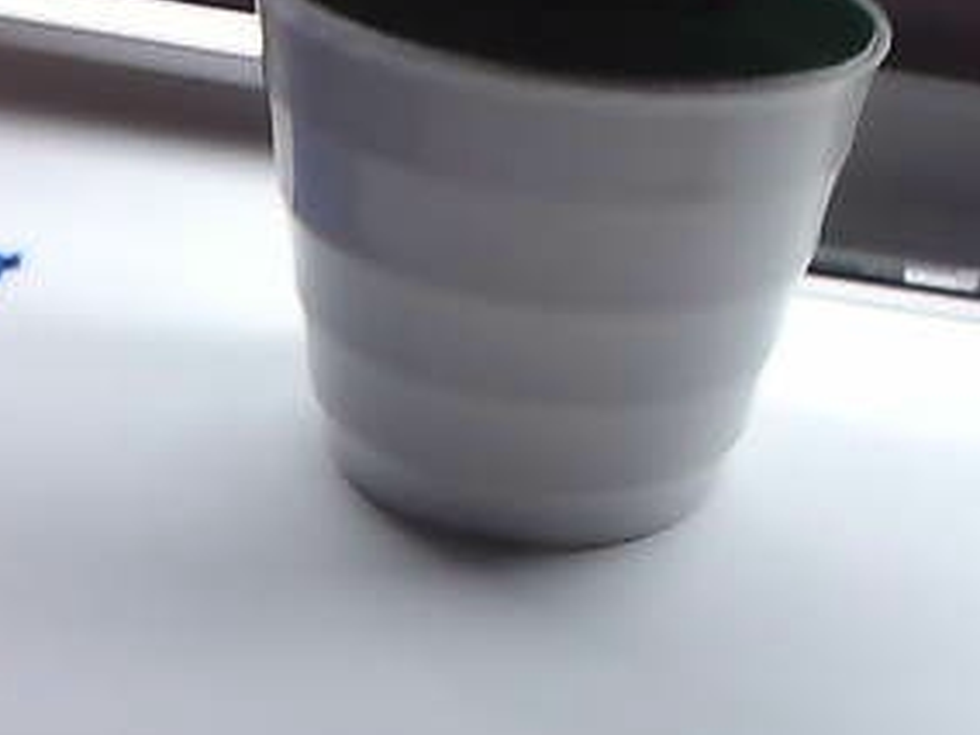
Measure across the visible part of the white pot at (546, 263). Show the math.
True size ≈ 12.5 cm
Edge pixels: (287, 199), (799, 272)
Size in pixels = √((799 − 287)² + (272 − 199)²) = 517 px
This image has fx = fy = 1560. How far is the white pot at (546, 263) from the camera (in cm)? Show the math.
Depth = focal length × true size ÷ size in pixels = 1560 × 12.5 ÷ 517 = 37.7 cm
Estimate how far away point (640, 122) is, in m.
0.330
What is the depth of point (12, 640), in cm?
34.1
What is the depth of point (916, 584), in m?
0.409
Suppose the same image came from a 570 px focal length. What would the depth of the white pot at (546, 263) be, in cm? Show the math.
Depth = focal length × true size ÷ size in pixels = 570 × 12.5 ÷ 517 = 13.8 cm
